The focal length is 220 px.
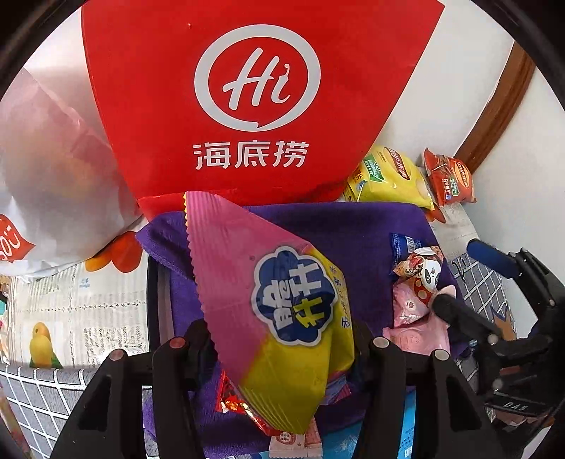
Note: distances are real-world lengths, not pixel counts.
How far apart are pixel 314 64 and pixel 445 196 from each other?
38.2cm

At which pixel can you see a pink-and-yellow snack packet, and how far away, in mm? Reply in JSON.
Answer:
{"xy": [283, 311], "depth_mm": 72}

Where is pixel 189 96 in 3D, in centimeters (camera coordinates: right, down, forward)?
(-5.8, -9.6, 10.8)

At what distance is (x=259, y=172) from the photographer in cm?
18.4

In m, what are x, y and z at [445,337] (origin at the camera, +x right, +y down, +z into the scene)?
(0.167, 0.092, 0.154)

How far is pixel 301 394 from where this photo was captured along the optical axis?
0.063 m

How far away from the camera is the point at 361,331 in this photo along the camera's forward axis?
0.085 meters

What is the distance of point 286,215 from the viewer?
0.217 meters

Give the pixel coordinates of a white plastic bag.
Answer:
[53,177]

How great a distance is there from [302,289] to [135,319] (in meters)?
0.177

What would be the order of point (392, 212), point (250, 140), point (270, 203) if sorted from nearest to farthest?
point (250, 140) → point (270, 203) → point (392, 212)

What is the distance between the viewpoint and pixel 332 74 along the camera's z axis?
111mm

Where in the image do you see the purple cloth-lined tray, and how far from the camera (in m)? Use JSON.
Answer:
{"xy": [335, 226], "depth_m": 0.241}

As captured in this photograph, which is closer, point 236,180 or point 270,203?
point 236,180

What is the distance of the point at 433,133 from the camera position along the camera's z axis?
33.5 centimetres

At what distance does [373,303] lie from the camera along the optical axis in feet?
0.692

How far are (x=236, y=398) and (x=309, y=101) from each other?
0.216m

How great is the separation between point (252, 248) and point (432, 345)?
0.202 metres

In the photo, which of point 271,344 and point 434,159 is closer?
point 271,344

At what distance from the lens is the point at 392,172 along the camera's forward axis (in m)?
0.272
